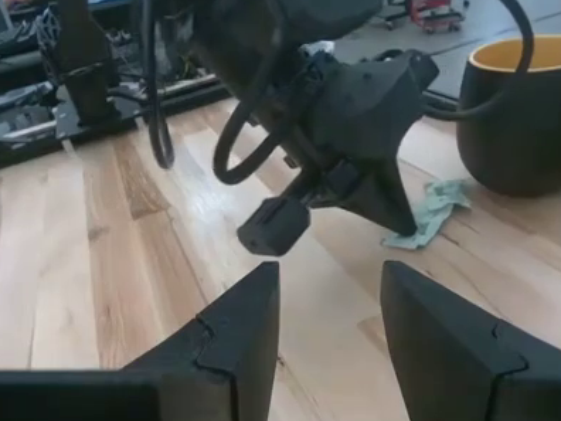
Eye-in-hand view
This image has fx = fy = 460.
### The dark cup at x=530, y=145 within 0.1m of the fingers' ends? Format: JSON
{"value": false}

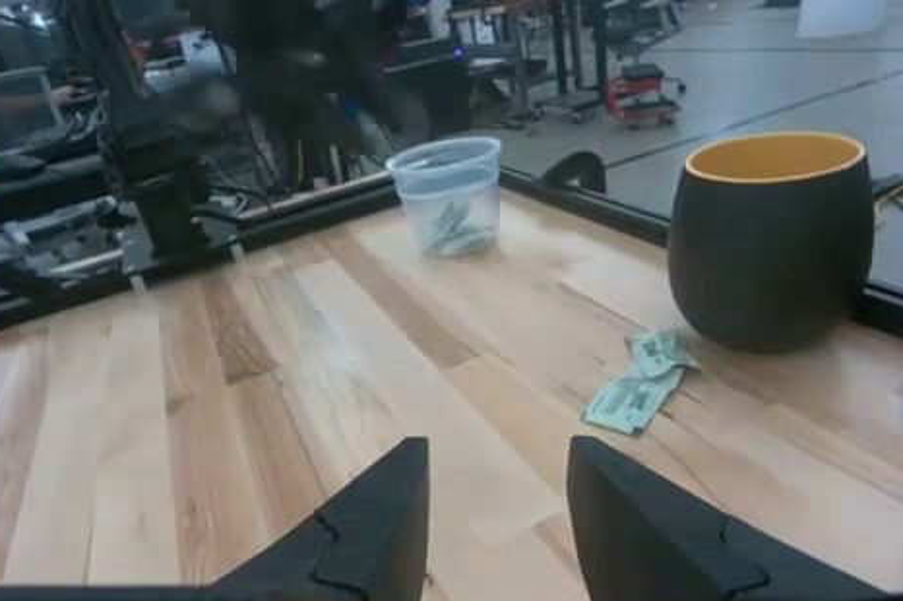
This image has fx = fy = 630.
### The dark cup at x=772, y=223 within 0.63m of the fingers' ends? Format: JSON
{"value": true}

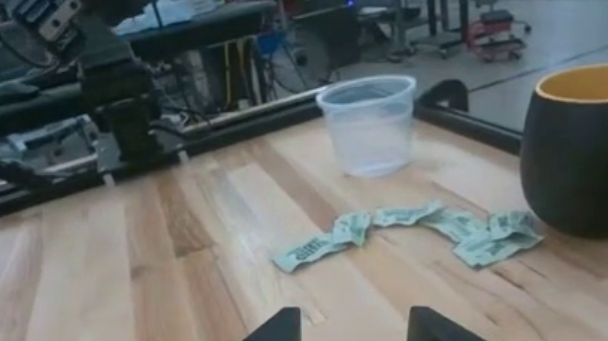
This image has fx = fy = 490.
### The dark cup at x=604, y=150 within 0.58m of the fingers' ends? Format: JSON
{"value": true}

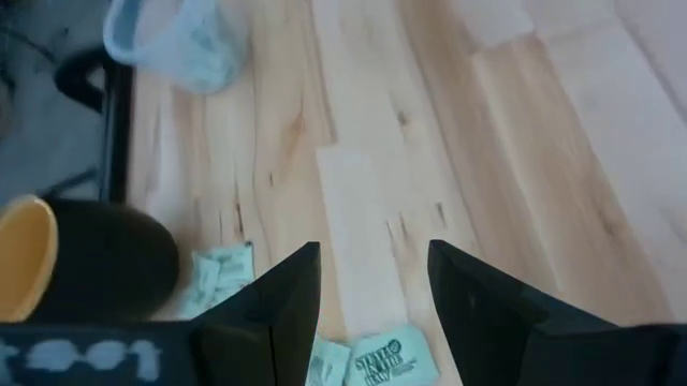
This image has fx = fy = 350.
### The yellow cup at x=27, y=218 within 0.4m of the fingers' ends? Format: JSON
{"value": true}

